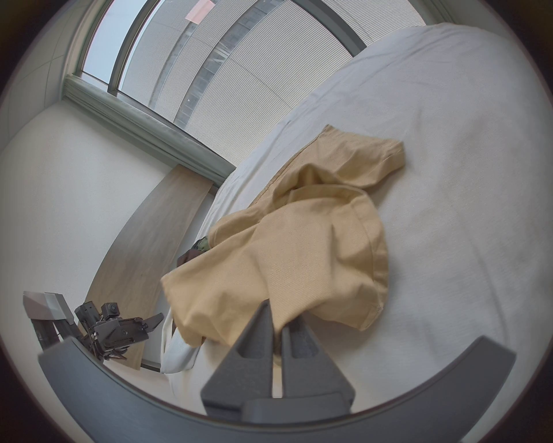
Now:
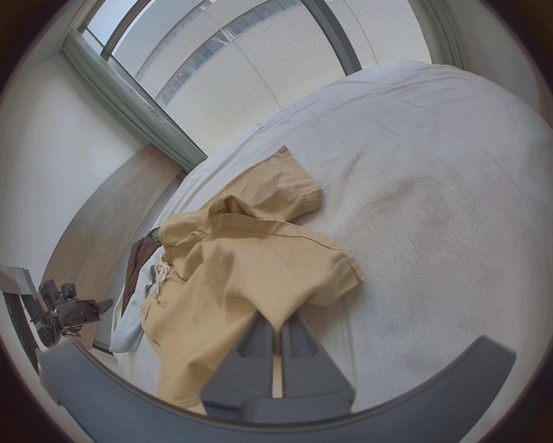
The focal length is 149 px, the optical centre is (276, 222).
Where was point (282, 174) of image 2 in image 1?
[347, 142]
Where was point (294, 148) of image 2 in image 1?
[340, 124]
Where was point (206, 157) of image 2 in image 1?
[234, 167]
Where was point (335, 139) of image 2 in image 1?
[383, 104]
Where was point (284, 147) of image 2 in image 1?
[328, 125]
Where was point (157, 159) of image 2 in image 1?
[188, 177]
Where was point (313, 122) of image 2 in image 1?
[346, 99]
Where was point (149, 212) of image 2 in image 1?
[189, 228]
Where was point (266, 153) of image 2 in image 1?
[307, 138]
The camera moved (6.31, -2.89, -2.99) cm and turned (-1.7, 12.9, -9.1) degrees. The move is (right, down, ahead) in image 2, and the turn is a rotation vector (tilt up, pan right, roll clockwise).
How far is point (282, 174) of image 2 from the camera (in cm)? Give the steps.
Same point in image 1: (347, 142)
Lens distortion: too large to triangulate
Depth by eye: about 22.8 cm
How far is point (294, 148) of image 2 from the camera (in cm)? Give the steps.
Same point in image 1: (340, 124)
Lens distortion: too large to triangulate
Depth by eye: about 31.3 cm
